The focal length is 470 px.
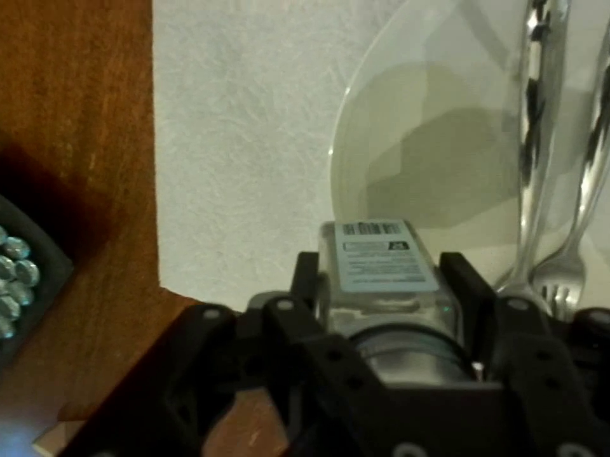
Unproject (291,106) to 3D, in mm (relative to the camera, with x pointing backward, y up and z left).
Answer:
(-250, 66, 7)

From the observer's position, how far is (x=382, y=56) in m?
0.21

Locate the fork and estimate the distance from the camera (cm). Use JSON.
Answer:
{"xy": [605, 121], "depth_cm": 21.6}

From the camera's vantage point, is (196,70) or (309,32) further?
(196,70)

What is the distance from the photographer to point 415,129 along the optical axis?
0.24m

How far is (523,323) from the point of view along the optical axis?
0.12 meters

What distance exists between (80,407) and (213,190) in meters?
0.27

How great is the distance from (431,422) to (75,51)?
10.58 inches

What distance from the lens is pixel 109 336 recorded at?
360mm

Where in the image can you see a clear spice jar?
[380, 251]

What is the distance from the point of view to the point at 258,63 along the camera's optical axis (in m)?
0.24

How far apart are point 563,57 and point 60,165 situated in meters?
0.29

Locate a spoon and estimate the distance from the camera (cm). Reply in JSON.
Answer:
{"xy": [535, 114], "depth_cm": 22.0}

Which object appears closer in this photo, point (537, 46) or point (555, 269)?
point (537, 46)

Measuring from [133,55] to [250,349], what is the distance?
204 millimetres

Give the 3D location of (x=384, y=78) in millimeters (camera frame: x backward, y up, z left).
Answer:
(-217, 70, -37)

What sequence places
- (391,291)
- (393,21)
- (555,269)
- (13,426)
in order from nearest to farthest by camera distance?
1. (391,291)
2. (393,21)
3. (555,269)
4. (13,426)

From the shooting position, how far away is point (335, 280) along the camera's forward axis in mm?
148

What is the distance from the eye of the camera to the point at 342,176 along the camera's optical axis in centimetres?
23.8

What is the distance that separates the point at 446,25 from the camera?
20.8cm
